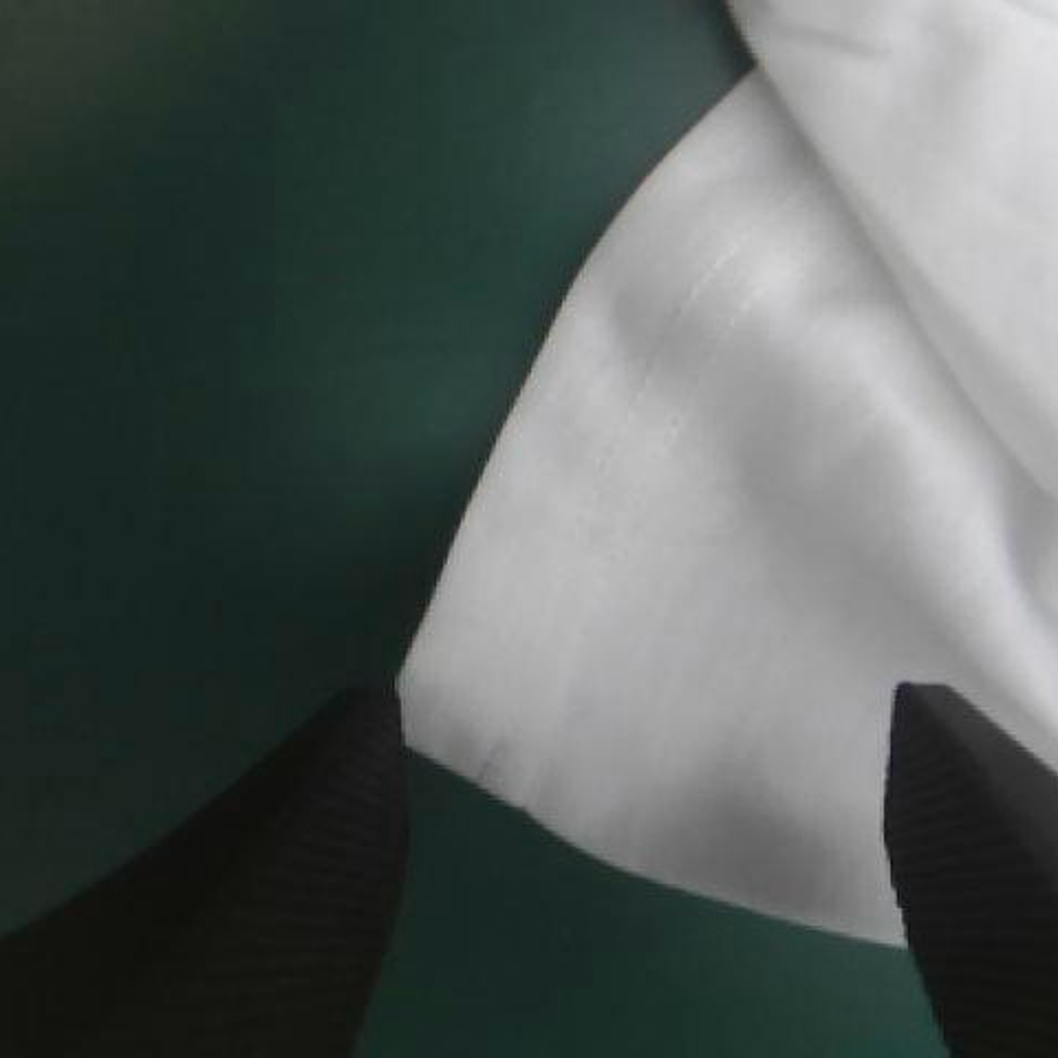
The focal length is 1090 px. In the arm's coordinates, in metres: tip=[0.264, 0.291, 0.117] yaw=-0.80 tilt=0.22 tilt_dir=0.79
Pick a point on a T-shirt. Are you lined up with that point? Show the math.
T-shirt: at (805, 554)
Spot straight below the gripper: (636, 688)
Gap right in the picture: about 0.022 m
Gap up in the picture: about 0.019 m
Picture right, in the arm's axes = (cos(yaw), sin(yaw)) = (cos(-0.80), sin(-0.80)) = (0.697, -0.717)
Picture up, in the arm's axes = (-sin(yaw), cos(yaw)) = (0.717, 0.697)
Move = gap right * picture right + gap up * picture up = 0.022 * (0.697, -0.717) + 0.019 * (0.717, 0.697) = (0.029, -0.003) m
Target = tip + move = (0.264, 0.291) + (0.029, -0.003) = (0.293, 0.288) m
Distance to move = sqrt(0.029^2 + (-0.003)^2) = 0.029 m
Lined up (within 0.02 m)? 0.029 >= 0.02, so no
